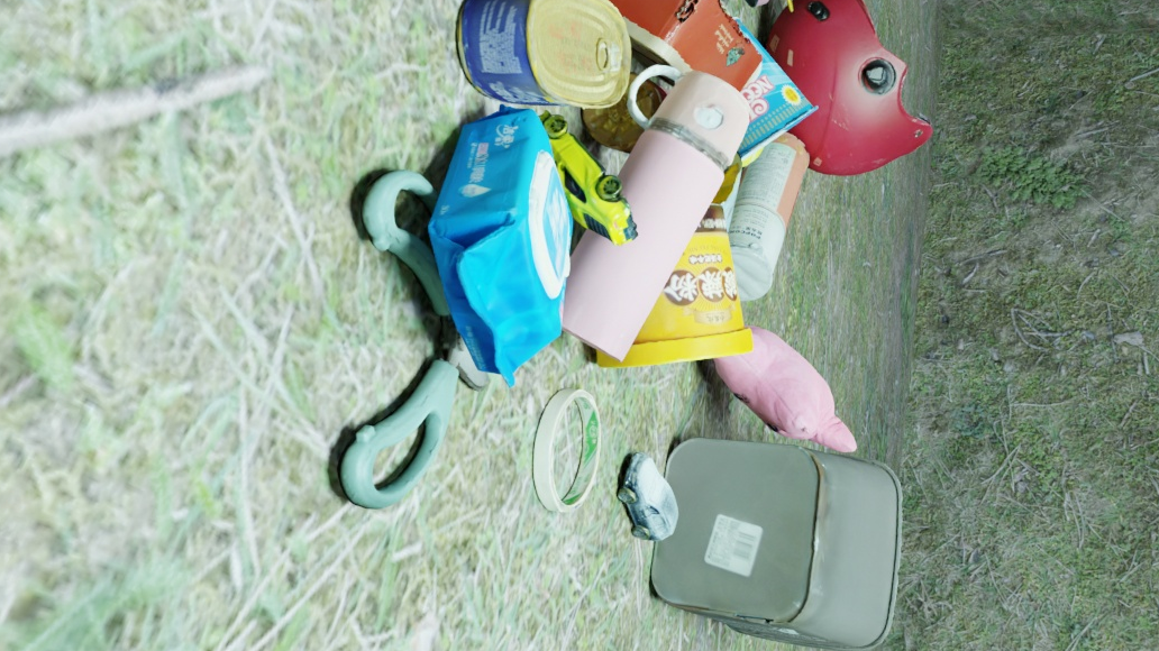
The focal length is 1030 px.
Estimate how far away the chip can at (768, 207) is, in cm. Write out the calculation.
Edges: (791, 134), (741, 300)
True size parallel to the image plane ≈ 18.5 cm
Apparent size = √((791 − 741)² + (300 − 134)²) = 173 px
Depth = focal length × true size ÷ apparent size = 1030 × 18.5 ÷ 173 = 110.1 cm
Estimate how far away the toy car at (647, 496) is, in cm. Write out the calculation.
Edges: (629, 453), (664, 539)
True size parallel to the image plane ≈ 7.8 cm
Apparent size = √((664 − 629)² + (539 − 453)²) = 93 px
Depth = focal length × true size ÷ apparent size = 1030 × 7.8 ÷ 93 = 86.4 cm
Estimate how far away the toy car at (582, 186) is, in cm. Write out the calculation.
Edges: (560, 115), (603, 237)
True size parallel to the image plane ≈ 8.2 cm
Apparent size = √((603 − 560)² + (237 − 115)²) = 129 px
Depth = focal length × true size ÷ apparent size = 1030 × 8.2 ÷ 129 = 65.5 cm
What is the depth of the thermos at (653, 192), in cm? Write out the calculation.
Edges: (706, 72), (592, 347)
True size parallel to the image plane ≈ 20.2 cm
Apparent size = √((706 − 592)² + (347 − 72)²) = 298 px
Depth = focal length × true size ÷ apparent size = 1030 × 20.2 ÷ 298 = 69.8 cm
